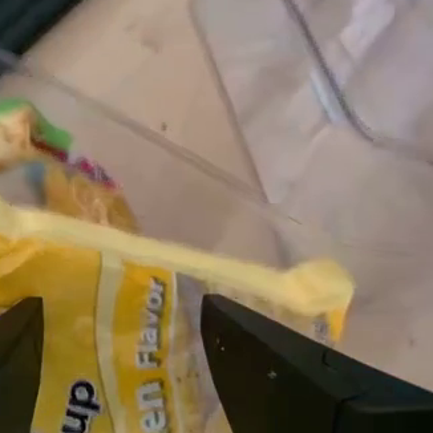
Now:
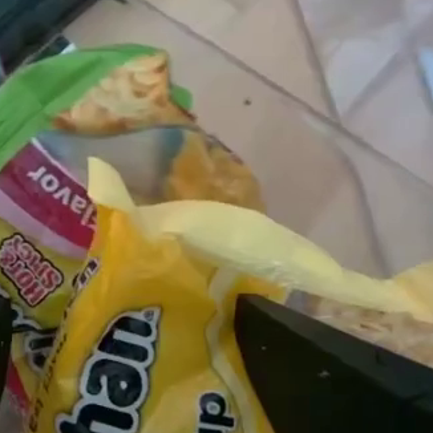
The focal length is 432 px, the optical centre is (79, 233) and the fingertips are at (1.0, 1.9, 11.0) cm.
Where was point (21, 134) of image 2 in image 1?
out of view
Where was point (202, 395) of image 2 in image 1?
[74, 380]
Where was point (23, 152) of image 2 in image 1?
out of view
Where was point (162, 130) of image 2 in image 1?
[29, 166]
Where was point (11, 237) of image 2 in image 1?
out of view
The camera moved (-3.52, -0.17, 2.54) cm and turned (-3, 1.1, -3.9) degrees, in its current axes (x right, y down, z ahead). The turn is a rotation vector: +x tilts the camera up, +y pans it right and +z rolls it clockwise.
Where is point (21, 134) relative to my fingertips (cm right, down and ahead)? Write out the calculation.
Match in image 1: out of view, so can't triangulate
Estimated depth ≈ 9.7 cm
Right of the camera = (x - centre x) · depth / focal length = (21 - 79) · 9.7 / 432 = -1.3 cm
Down from the camera = (y - centre y) · depth / focal length = (134 - 233) · 9.7 / 432 = -2.2 cm
From the fingertips = (right, down, depth) - fingertips = (-1.3, -2.2, 9.7) - (1.0, 1.9, 11.0) = (-2.3, -4.1, -1.3) cm
Between the fingers? no
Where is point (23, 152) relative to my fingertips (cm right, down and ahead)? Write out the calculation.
Match in image 1: out of view, so can't triangulate
Estimated depth ≈ 9.7 cm
Right of the camera = (x - centre x) · depth / focal length = (23 - 79) · 9.7 / 432 = -1.3 cm
Down from the camera = (y - centre y) · depth / focal length = (152 - 233) · 9.7 / 432 = -1.8 cm
From the fingertips = (right, down, depth) - fingertips = (-1.3, -1.8, 9.7) - (1.0, 1.9, 11.0) = (-2.3, -3.7, -1.3) cm
Between the fingers? no
